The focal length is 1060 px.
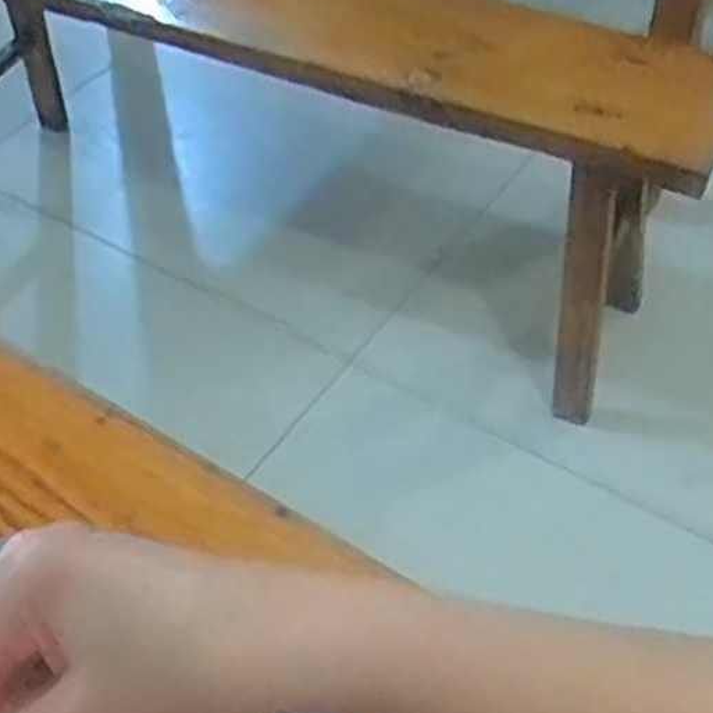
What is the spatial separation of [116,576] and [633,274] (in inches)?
53.46

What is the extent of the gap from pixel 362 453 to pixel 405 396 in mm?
111

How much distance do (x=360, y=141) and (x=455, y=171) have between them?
0.606ft

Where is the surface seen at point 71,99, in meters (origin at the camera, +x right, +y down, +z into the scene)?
(-0.507, -0.457, 1.892)

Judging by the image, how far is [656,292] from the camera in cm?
165.3

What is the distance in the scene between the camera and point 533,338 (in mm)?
1692

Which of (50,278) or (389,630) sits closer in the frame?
(389,630)

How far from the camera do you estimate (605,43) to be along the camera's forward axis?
128.7 centimetres

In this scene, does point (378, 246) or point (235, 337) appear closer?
point (235, 337)

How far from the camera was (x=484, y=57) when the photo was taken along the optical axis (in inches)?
50.37

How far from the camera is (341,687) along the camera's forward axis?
315mm

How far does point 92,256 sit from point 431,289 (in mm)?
549

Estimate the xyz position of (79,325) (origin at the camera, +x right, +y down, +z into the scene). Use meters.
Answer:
(-0.431, -0.048, 1.657)

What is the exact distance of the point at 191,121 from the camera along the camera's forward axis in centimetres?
193.9

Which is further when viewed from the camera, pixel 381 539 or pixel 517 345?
pixel 517 345

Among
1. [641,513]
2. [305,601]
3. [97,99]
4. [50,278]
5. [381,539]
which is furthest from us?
[97,99]

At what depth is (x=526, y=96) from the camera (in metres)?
1.248

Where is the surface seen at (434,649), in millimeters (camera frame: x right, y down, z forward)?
(23, 88, 321)

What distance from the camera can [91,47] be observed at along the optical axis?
6.285 ft

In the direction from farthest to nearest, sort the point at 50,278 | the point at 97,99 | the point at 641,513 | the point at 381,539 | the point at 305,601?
the point at 97,99 > the point at 50,278 > the point at 381,539 > the point at 641,513 > the point at 305,601

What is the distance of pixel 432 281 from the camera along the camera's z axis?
67.80 inches

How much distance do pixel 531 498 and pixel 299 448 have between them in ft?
1.112

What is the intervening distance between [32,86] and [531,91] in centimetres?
95.6
